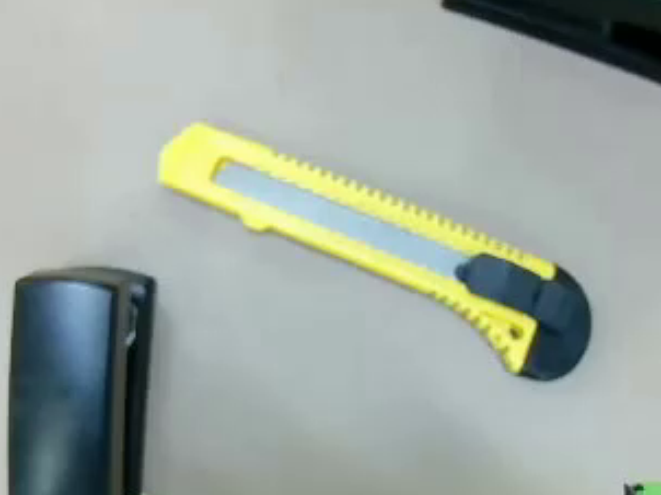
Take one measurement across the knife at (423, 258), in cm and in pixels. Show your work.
Real size ≈ 14.4 cm
Edge pixels: (183, 129), (586, 347)
Apparent size = √((586 − 183)² + (347 − 129)²) = 458 px
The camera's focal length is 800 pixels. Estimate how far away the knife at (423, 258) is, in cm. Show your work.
Distance = focal length × real size / apparent size = 800 × 14.4 / 458 = 25.2 cm
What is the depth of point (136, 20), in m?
0.250
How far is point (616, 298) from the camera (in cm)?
25.8
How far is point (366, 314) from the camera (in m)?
0.248
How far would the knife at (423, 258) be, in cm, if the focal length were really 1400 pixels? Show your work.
Distance = focal length × real size / apparent size = 1400 × 14.4 / 458 = 44.0 cm
